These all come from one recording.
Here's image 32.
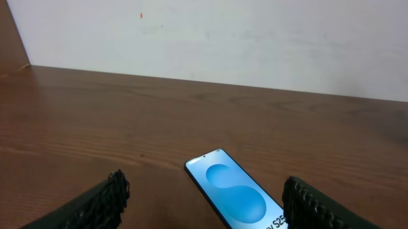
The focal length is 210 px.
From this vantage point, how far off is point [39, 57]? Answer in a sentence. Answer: Measured from the camera, point [39, 57] is 603 mm away.
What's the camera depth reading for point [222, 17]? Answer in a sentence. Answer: The estimated depth of point [222, 17] from the camera is 524 mm.
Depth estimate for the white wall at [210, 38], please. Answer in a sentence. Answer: The white wall at [210, 38] appears at a camera distance of 551 mm.
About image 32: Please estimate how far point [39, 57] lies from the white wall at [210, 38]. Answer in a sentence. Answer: The distance of point [39, 57] from the white wall at [210, 38] is about 508 mm.
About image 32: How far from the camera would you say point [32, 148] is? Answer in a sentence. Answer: The distance between the camera and point [32, 148] comes out to 328 mm.
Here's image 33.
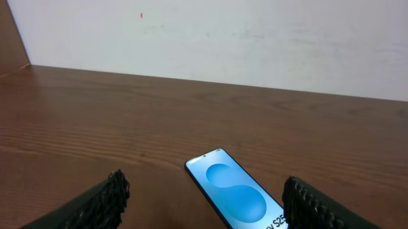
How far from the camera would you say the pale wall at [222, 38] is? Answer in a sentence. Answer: In this image, the depth of the pale wall at [222, 38] is roughly 549 mm.
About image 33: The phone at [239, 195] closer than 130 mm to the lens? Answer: no
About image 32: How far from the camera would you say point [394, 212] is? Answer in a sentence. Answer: The range from the camera to point [394, 212] is 284 mm.
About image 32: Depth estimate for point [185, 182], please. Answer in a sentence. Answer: Point [185, 182] has a depth from the camera of 297 mm.
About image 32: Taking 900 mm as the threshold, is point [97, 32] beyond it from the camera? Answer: no
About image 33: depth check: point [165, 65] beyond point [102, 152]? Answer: yes
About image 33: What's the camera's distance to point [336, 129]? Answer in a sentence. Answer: Seen from the camera, point [336, 129] lies at a depth of 450 mm.
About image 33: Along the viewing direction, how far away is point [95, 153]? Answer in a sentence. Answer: The scene depth at point [95, 153] is 331 mm.
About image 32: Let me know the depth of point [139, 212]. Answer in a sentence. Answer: Along the camera's viewing axis, point [139, 212] is 254 mm out.
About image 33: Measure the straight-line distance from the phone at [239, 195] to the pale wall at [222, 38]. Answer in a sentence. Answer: The phone at [239, 195] and the pale wall at [222, 38] are 413 mm apart.
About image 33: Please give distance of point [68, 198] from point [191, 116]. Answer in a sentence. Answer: The actual distance between point [68, 198] and point [191, 116] is close to 259 mm.
